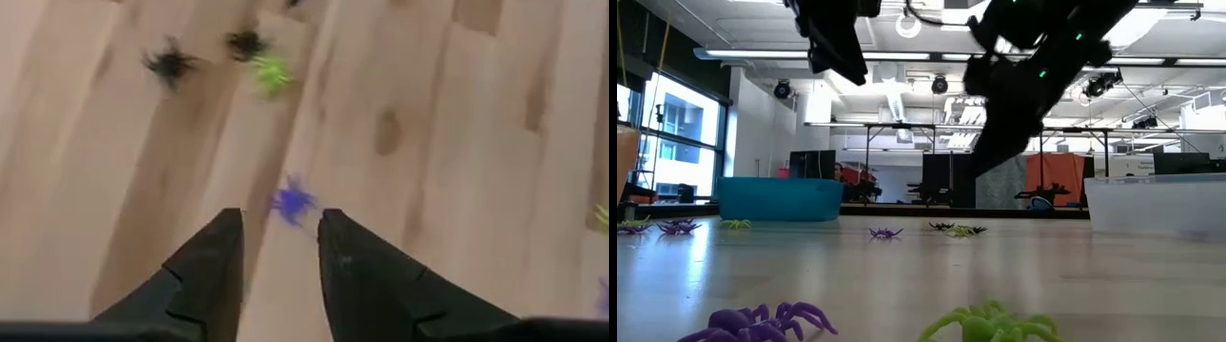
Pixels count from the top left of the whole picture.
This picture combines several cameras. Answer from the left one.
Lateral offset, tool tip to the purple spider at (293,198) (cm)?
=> Probably 2.1 centimeters right.
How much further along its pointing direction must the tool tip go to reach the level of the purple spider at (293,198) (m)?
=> Something like 0.170 meters.
